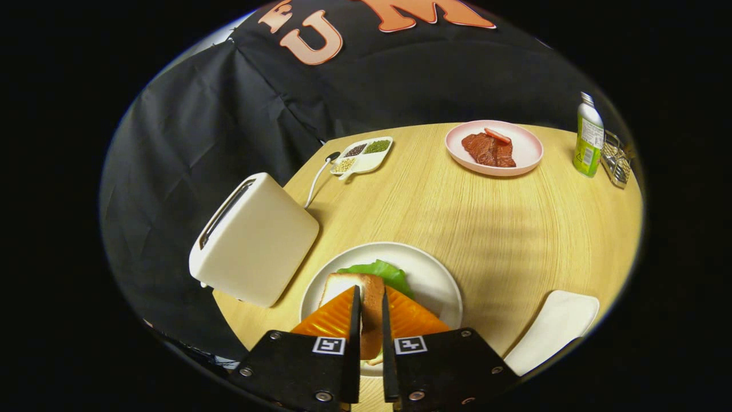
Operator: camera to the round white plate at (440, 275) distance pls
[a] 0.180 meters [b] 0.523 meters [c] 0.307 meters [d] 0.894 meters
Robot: a
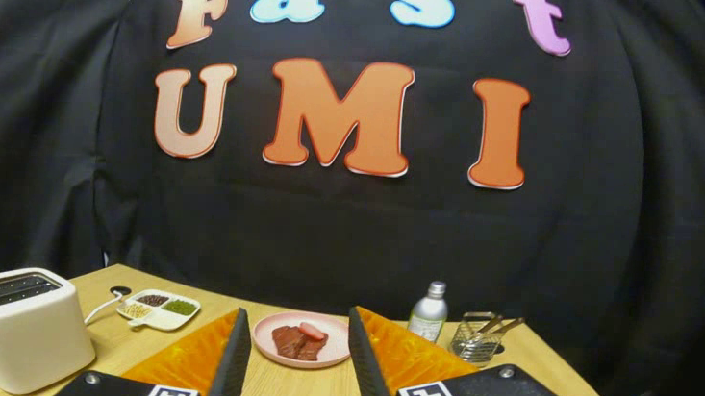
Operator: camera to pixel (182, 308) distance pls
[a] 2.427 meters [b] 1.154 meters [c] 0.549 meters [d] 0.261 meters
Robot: c
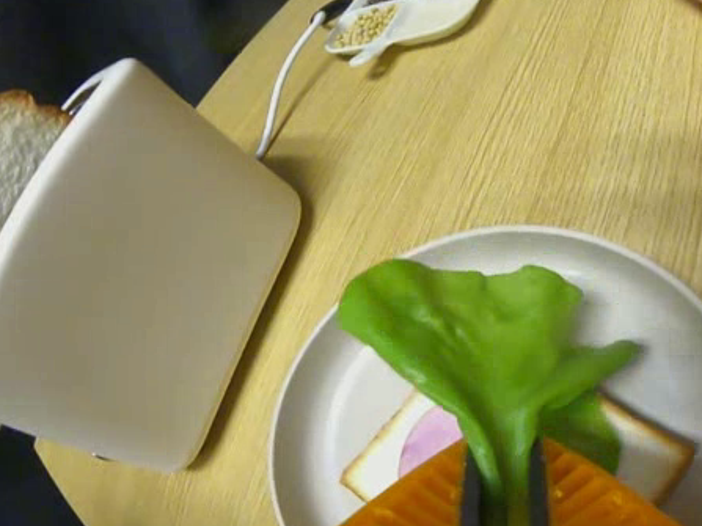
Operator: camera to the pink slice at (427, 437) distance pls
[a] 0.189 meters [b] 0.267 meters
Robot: a
